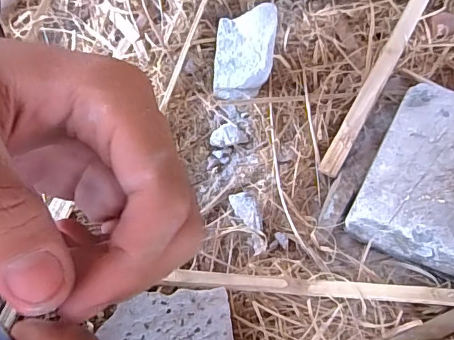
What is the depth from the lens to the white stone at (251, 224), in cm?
58.0
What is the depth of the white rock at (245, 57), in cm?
59.9
